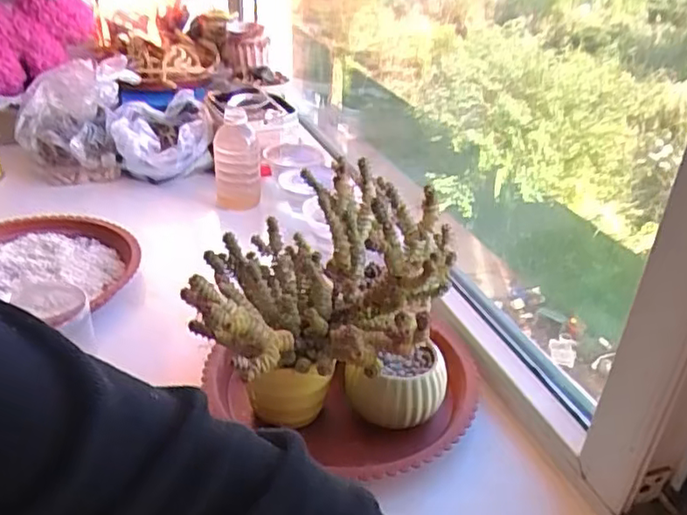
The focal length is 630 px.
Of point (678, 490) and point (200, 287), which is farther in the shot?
point (678, 490)

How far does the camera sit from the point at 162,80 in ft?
3.607

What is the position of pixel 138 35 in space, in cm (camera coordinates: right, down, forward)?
(-39.6, -43.0, 121.0)

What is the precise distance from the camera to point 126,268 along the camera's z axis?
75.6 cm

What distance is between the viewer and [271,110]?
1012mm

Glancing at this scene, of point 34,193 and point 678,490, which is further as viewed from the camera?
point 34,193

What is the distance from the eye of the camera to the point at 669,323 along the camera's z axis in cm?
39.9

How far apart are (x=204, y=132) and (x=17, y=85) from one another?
41.9 cm

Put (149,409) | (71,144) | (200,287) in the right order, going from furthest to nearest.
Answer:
(71,144) > (200,287) > (149,409)

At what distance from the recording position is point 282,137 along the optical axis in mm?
1022

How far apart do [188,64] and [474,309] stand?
0.784 metres

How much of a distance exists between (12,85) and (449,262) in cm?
97.6

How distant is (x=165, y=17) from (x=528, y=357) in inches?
42.56

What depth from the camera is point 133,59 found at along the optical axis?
114.8 cm

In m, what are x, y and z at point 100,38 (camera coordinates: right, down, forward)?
(-0.491, -0.444, 1.269)

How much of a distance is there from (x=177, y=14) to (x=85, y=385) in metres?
1.214

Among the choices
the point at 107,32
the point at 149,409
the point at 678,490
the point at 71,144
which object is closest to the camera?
the point at 149,409

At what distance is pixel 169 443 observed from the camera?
237 millimetres

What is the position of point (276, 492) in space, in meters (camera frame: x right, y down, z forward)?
(-0.026, 0.092, 0.244)

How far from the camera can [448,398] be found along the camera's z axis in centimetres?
57.1

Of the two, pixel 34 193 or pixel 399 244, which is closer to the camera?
pixel 399 244

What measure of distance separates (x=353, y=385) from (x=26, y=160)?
748 mm

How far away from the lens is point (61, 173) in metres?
0.965
